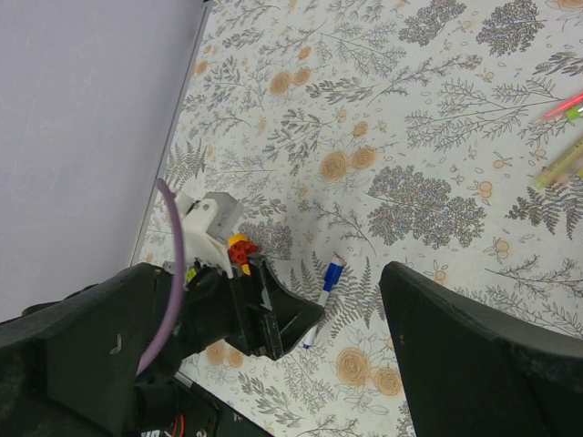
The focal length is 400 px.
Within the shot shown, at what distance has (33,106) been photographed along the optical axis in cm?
64.0

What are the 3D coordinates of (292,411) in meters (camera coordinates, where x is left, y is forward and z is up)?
(-0.001, 0.454, -0.225)

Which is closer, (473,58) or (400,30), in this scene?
(473,58)

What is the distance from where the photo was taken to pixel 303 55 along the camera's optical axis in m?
0.579

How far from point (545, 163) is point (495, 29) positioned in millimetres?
158

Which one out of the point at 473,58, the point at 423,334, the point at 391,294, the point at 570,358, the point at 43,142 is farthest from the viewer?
the point at 43,142

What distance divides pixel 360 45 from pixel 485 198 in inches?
10.44

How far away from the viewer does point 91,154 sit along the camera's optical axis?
72.6cm

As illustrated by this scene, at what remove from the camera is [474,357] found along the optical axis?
0.083 metres

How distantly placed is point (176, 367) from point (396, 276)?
264 mm

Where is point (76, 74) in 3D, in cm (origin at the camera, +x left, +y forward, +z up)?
(38.8, 68.6, 26.0)

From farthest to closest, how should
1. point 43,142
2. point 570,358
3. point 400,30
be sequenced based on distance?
point 43,142 → point 400,30 → point 570,358

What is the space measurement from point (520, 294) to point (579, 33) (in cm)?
24.4

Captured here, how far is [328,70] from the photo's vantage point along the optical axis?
1.786ft

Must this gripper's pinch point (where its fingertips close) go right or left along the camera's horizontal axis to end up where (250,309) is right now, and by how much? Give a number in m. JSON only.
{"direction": "left", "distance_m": 0.028}

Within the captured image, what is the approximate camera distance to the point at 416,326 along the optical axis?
11.6 centimetres

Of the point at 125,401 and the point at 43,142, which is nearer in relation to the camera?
the point at 125,401

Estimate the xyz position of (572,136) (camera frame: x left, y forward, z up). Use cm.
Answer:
(-24.5, 35.6, 7.2)

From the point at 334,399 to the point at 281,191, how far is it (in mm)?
268

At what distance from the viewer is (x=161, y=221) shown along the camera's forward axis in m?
0.699

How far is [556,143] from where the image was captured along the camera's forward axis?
362mm

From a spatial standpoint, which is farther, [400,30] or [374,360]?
[400,30]

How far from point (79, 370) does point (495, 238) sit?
0.371 metres

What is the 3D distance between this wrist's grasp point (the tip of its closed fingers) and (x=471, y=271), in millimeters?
292

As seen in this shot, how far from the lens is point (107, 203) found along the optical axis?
763 millimetres

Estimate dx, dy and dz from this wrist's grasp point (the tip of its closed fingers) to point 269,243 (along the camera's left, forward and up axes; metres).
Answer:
(0.022, 0.387, -0.014)

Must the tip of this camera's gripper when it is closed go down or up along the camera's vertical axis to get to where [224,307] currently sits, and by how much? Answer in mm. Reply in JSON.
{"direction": "down", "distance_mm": 61}
